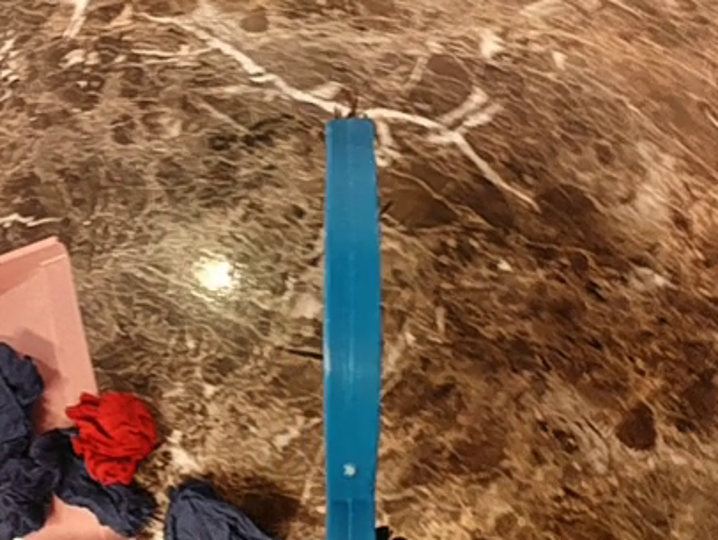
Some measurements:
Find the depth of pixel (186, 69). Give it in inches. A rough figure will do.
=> 11 inches
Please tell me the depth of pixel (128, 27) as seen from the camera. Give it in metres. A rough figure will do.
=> 0.30 metres
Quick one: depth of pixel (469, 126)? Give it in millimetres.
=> 241 millimetres
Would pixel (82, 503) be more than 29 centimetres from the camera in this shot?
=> Nope
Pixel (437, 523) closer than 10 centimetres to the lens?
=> Nope
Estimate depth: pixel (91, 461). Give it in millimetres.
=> 217 millimetres
